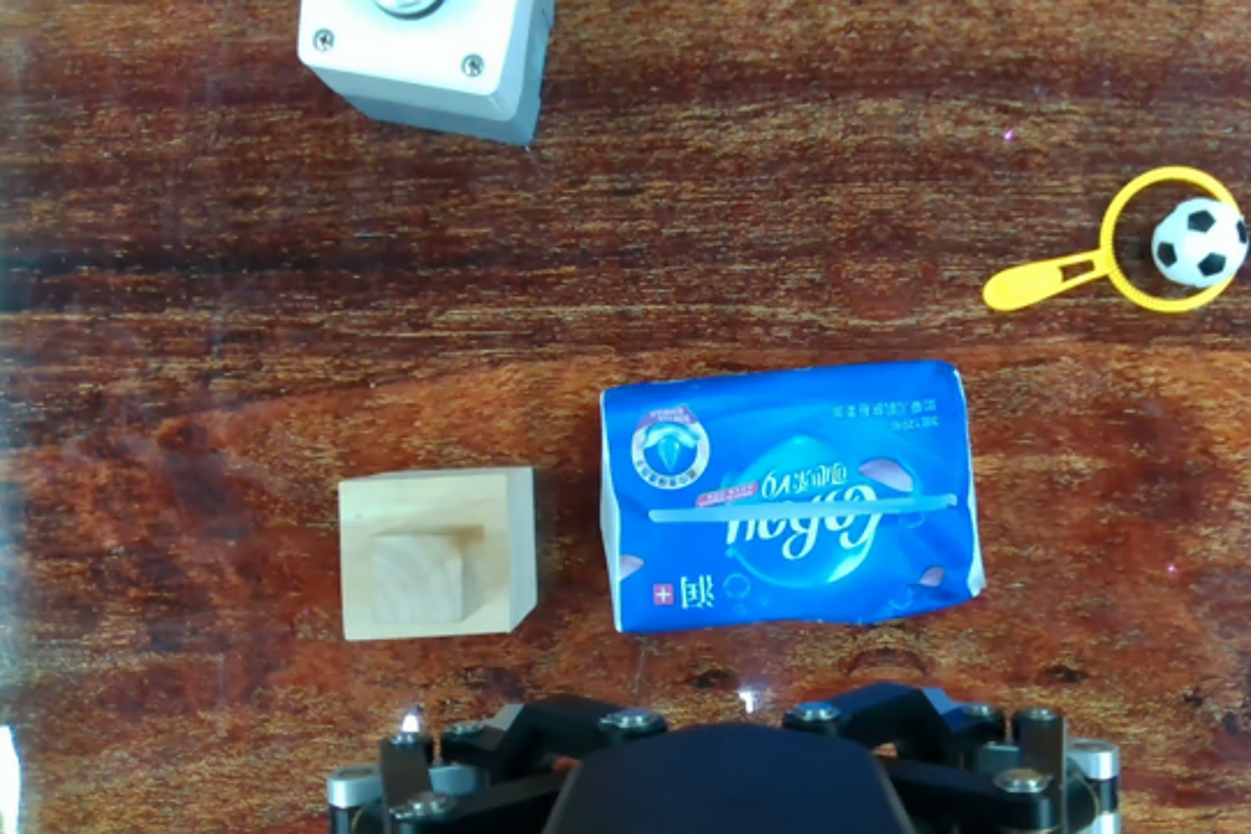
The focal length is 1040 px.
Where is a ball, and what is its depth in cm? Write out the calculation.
Pixel: (1198, 244)
Edges: (1180, 283), (1220, 202)
Apparent span = √((1220 − 1180)² + (283 − 202)²) = 90 px
True span ≈ 3.4 cm
Depth = focal length × true span ÷ apparent span = 1040 × 3.4 ÷ 90 = 39.3 cm
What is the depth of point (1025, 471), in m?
0.449
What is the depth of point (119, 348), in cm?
44.1
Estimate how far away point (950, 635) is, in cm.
44.9
